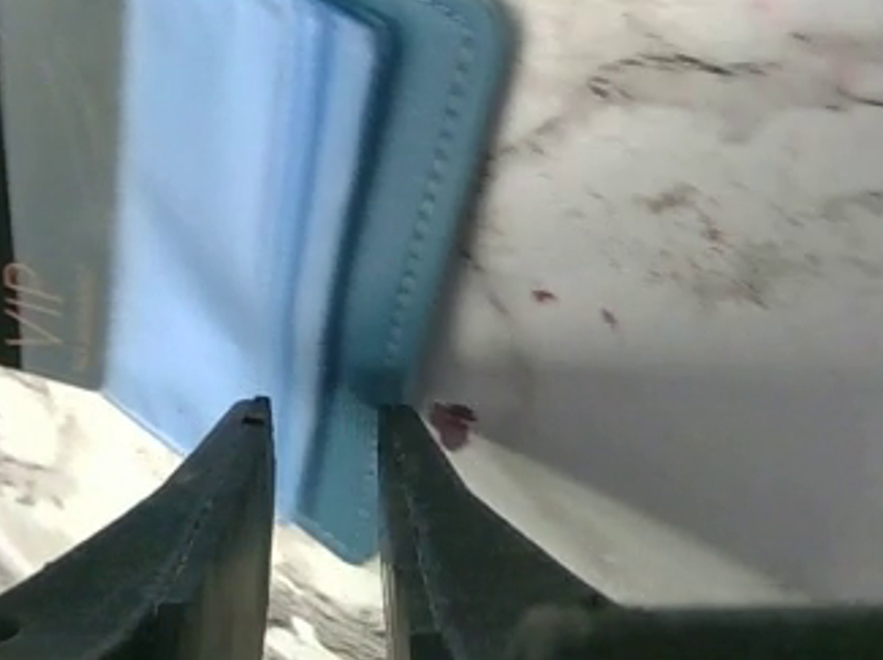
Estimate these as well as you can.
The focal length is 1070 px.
Measured from the fingertips, the holder near (427, 115) is 47 millimetres away.
